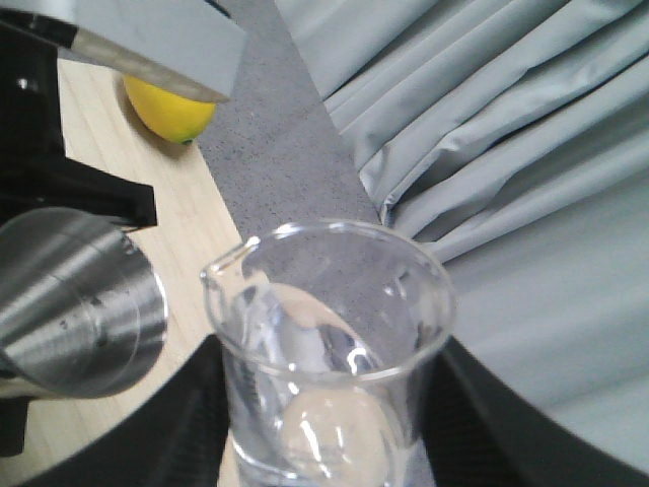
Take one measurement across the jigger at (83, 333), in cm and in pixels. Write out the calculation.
Physical span ≈ 4.6 cm
Endpoints: (83, 212), (83, 399)
Span in the image = 399 - 212 = 187 px
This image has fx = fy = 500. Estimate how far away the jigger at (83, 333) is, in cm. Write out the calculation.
Depth = focal length × physical span / span in the image = 500 × 4.6 / 187 = 12.3 cm
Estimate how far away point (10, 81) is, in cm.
13.9
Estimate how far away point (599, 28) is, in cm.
55.9
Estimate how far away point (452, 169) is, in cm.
65.0
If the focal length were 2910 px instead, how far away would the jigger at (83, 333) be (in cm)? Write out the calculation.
Depth = focal length × physical span / span in the image = 2910 × 4.6 / 187 = 71.6 cm
